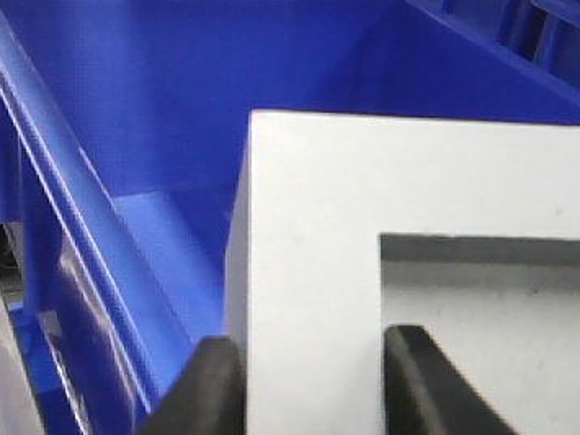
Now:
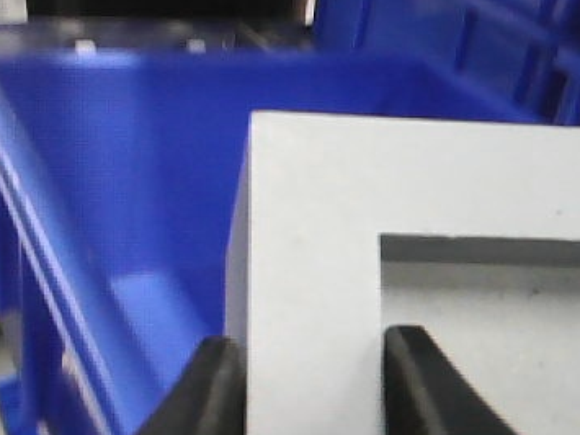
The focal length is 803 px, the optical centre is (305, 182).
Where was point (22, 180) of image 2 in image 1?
[25, 84]
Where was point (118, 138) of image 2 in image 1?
[116, 63]
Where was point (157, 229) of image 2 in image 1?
[153, 152]
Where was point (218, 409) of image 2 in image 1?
on the gripper
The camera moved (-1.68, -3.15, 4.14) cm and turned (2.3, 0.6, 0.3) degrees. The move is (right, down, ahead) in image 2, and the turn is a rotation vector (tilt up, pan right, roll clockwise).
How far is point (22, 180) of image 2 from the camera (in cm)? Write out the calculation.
In image 1: (25, 84)
Lens distortion: small
With the camera's turn undone = (25, 84) rotated by (-2.3, -0.6, -0.3) degrees = (16, 118)
Parallax in y = 118 − 180 = -62 px
Pixels from centre = 118 − 182 = -64 px
Depth = (focal length × move down − pixels from centre × move ahead) ÷ parallax = (803 × (-3.15) − (-64) × 4.14) ÷ (-62) = (-2529.45 − (-264.96)) ÷ (-62) = -2264.49 ÷ (-62) = 36.5 cm
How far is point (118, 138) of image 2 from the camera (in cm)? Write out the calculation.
In image 1: (116, 63)
Lens distortion: small
With the camera's turn undone = (116, 63) rotated by (-2.3, -0.6, -0.3) degrees = (108, 97)
Parallax in y = 97 − 138 = -41 px
Pixels from centre = 97 − 182 = -85 px
Depth = (focal length × move down − pixels from centre × move ahead) ÷ parallax = (803 × (-3.15) − (-85) × 4.14) ÷ (-41) = (-2529.45 − (-351.9)) ÷ (-41) = -2177.55 ÷ (-41) = 53.1 cm
